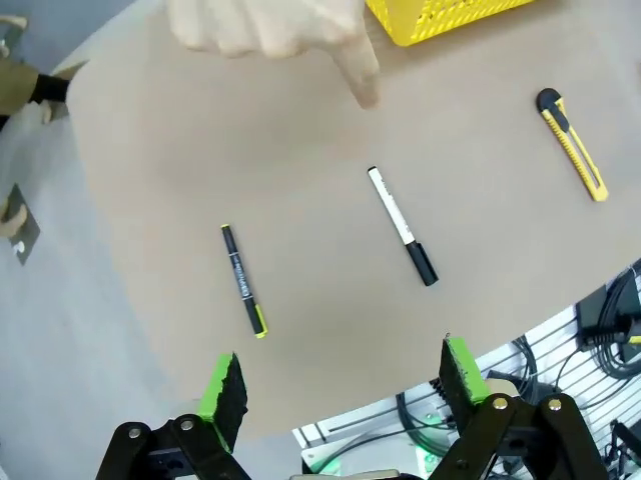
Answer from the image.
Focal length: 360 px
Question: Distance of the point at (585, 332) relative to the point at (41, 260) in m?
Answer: It's about 2.134 meters.

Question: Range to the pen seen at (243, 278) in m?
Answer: 0.398 meters.

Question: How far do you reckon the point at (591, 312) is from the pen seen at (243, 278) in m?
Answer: About 0.538 meters.

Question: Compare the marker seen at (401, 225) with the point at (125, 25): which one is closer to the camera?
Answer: The closer one is the marker seen at (401, 225).

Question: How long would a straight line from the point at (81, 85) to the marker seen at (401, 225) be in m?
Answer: Estimated: 0.500 meters.

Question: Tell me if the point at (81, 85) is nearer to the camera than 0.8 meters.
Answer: Yes

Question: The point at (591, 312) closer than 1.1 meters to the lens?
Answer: Yes

